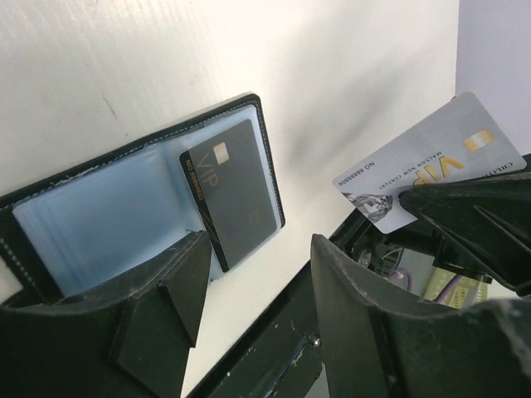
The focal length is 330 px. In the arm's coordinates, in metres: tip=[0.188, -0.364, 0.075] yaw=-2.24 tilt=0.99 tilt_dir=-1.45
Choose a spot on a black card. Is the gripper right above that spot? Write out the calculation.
Black card: at (224, 170)
Going straight down, the gripper lands at: (192, 213)
Error right in the picture ≈ 0.023 m
Error up in the picture ≈ 0.022 m
Picture right, in the arm's axes = (cos(yaw), sin(yaw)) = (cos(-2.24), sin(-2.24)) = (-0.620, -0.784)
Picture up, in the arm's axes = (-sin(yaw), cos(yaw)) = (0.784, -0.620)
Move = error right × picture right + error up × picture up = 0.023 × (-0.620, -0.784) + 0.022 × (0.784, -0.620) = (0.003, -0.032) m
Goal = tip + move = (0.188, -0.364) + (0.003, -0.032) = (0.191, -0.396) m
Length of the move = √(0.003² + (-0.032)²) = 0.032 m
Lined up (within 0.02 m)? 0.032 ≥ 0.02, so no
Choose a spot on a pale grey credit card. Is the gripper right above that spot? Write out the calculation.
Pale grey credit card: at (458, 144)
Going straight down, the gripper lands at: (192, 213)
Error right in the picture ≈ 0.088 m
Error up in the picture ≈ 0.040 m
Picture right, in the arm's axes = (cos(yaw), sin(yaw)) = (cos(-2.24), sin(-2.24)) = (-0.620, -0.784)
Picture up, in the arm's axes = (-sin(yaw), cos(yaw)) = (0.784, -0.620)
Move = error right × picture right + error up × picture up = 0.088 × (-0.620, -0.784) + 0.040 × (0.784, -0.620) = (-0.023, -0.094) m
Goal = tip + move = (0.188, -0.364) + (-0.023, -0.094) = (0.165, -0.458) m
Length of the move = √((-0.023)² + (-0.094)²) = 0.097 m
Lined up (within 0.02 m)? 0.097 ≥ 0.02, so no
